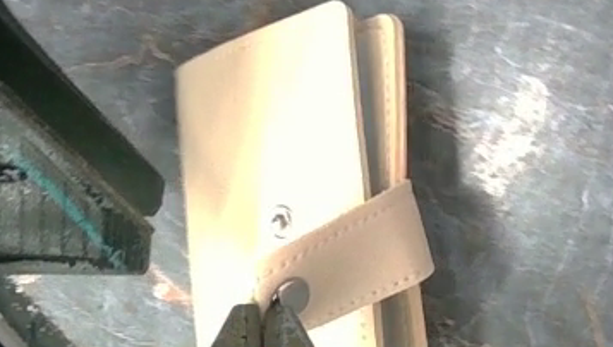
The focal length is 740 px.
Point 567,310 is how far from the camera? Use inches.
I'd say 7.0 in.
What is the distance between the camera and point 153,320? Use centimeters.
24.7 cm, roughly.
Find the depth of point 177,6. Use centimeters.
The depth is 24.4 cm.
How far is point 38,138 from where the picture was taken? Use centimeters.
It's roughly 16.2 cm from the lens.
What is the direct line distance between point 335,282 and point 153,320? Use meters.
Just about 0.114 m.
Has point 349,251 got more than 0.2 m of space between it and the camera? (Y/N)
N
